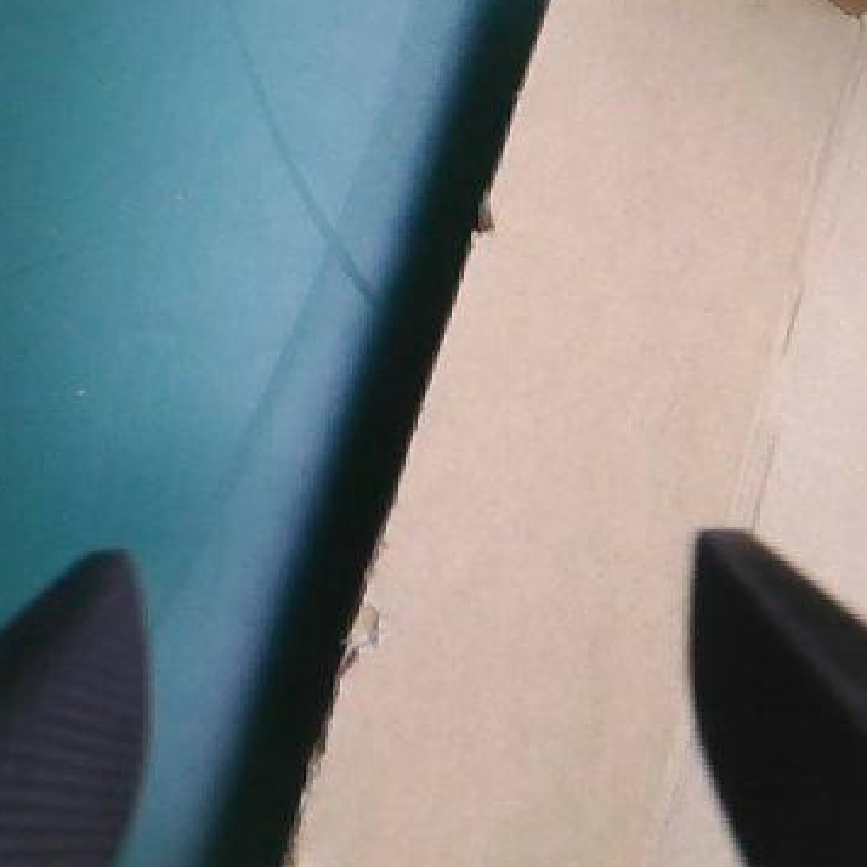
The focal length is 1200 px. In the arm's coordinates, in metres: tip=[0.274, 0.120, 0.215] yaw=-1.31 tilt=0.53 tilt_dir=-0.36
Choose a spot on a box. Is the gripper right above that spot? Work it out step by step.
Box: at (831, 270)
Going straight down, the gripper lands at: (196, 509)
Gap right in the image ≈ 0.164 m
Gap up in the image ≈ 0.052 m
Image right, in the arm's axes = (cos(yaw), sin(yaw)) = (cos(-1.31), sin(-1.31)) = (0.258, -0.966)
Image up, in the arm's axes = (-sin(yaw), cos(yaw)) = (0.966, 0.258)
Move = gap right · image right + gap up · image up = 0.164 · (0.258, -0.966) + 0.052 · (0.966, 0.258) = (0.093, -0.145) m
Target = tip + move = (0.274, 0.120) + (0.093, -0.145) = (0.367, -0.025) m
Distance to move = √(0.093² + (-0.145)²) = 0.172 m
Lined up (within 0.02 m)? 0.172 ≥ 0.02, so no
